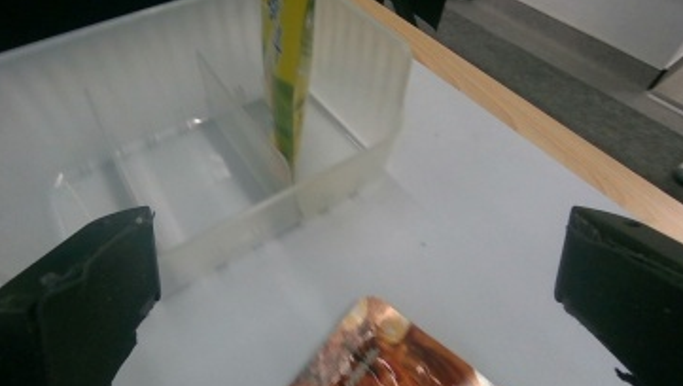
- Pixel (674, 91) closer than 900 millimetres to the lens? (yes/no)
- No.
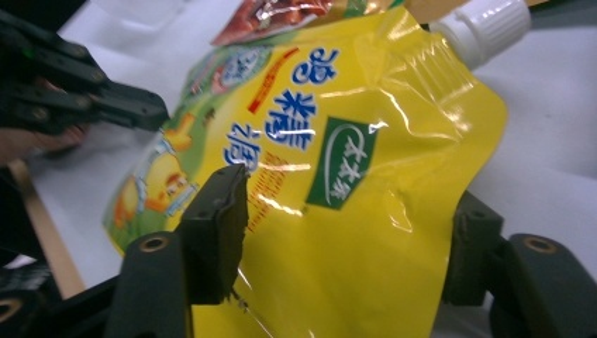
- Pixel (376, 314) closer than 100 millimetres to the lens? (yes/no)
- Yes.
